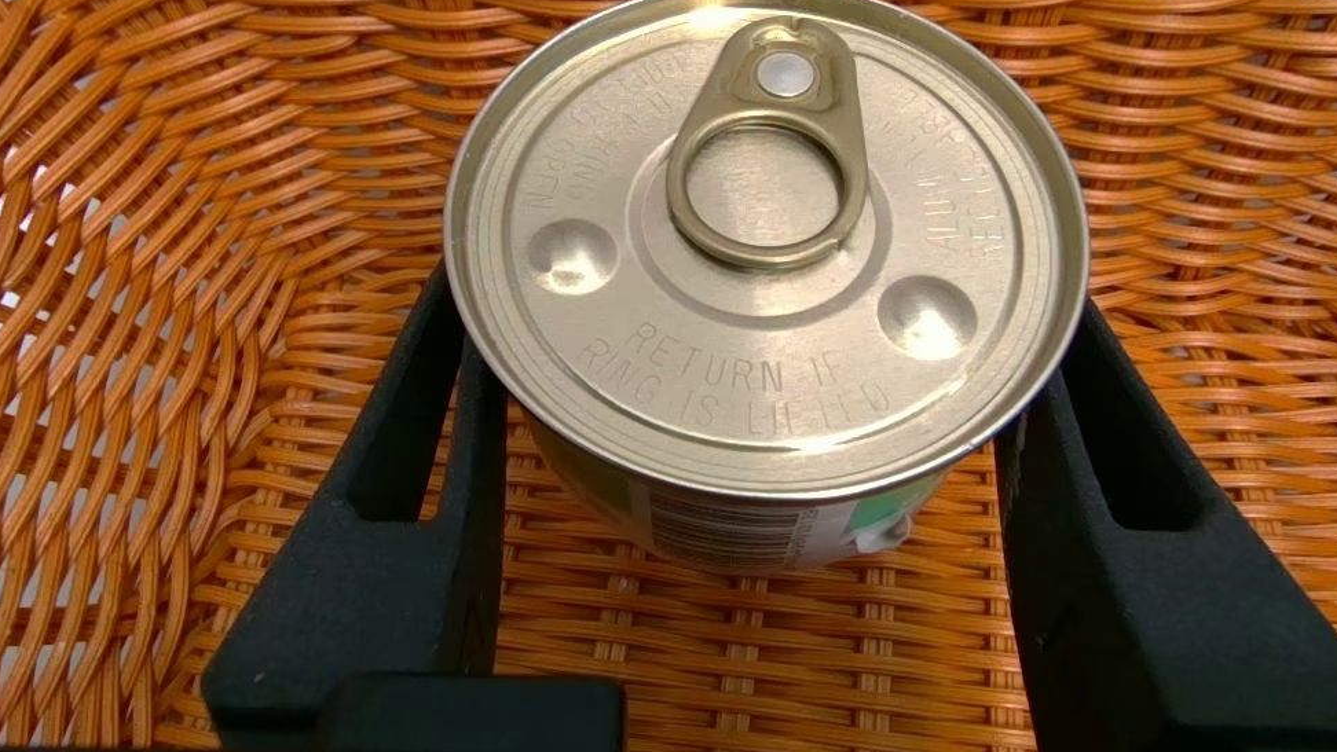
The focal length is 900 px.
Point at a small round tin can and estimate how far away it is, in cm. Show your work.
Position in the image: (765, 213)
Edge pixels: (536, 52), (973, 448)
Size in pixels = sqrt((973 - 536)^2 + (448 - 52)^2) = 590 px
Real size: about 6.6 cm
Depth = focal length * real size / size in pixels = 900 * 6.6 / 590 = 10.1 cm
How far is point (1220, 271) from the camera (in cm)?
18.3
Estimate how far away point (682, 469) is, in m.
0.084
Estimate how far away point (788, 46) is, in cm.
10.6
